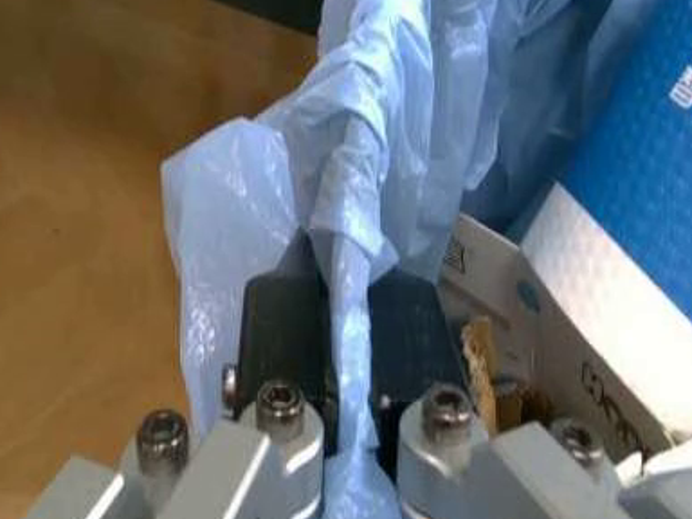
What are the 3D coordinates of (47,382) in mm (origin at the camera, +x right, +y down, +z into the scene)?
(-449, 140, 834)

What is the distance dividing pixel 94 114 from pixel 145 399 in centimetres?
43.6

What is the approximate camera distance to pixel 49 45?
3.518 ft

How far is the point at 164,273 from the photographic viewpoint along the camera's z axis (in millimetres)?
998

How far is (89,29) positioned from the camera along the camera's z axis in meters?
1.14

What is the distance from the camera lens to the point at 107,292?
3.068 feet

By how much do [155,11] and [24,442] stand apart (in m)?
0.75

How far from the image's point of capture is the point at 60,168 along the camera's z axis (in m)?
0.98

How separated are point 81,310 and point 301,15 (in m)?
0.74

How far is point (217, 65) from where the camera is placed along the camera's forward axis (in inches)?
49.38

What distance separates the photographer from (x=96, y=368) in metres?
0.88

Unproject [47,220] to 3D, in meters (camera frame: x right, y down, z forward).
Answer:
(-0.503, -0.049, 0.934)

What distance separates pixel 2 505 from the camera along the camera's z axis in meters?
0.74
